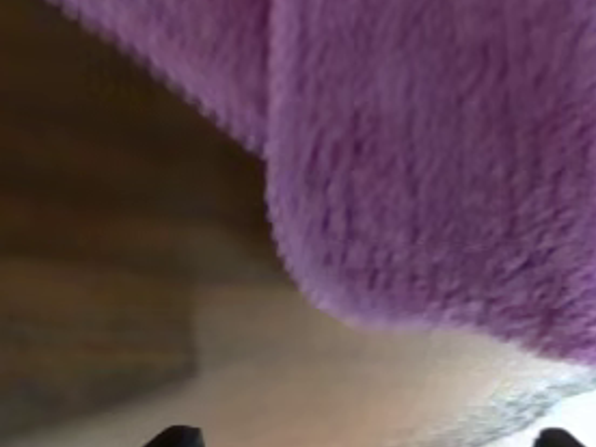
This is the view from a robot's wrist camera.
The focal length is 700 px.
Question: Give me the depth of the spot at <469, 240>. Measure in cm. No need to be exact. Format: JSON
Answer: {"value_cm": 10}

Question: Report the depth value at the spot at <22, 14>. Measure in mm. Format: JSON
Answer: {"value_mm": 90}

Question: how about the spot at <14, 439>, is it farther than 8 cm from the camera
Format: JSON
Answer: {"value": true}

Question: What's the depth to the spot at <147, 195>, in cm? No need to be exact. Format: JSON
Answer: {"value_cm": 10}

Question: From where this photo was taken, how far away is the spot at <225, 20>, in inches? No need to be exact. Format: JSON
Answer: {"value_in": 4}

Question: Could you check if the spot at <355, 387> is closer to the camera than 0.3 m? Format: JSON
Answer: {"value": true}

